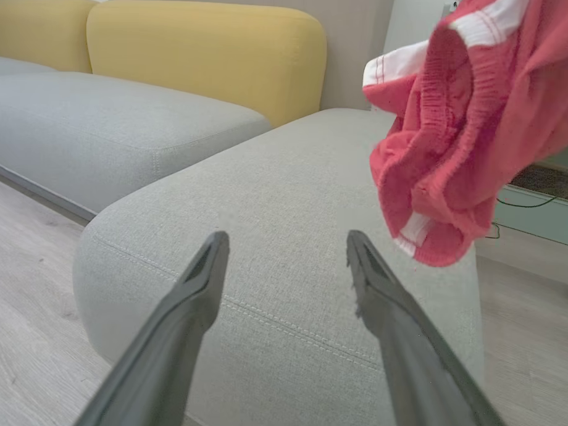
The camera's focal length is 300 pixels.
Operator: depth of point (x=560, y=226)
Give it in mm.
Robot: 1138
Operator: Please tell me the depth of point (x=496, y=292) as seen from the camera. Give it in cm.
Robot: 87.3
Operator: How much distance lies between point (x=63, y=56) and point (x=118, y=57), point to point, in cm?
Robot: 40.4
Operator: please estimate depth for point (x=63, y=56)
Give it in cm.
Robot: 157.3
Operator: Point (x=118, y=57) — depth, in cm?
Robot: 144.0
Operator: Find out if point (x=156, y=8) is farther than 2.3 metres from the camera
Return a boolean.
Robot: false
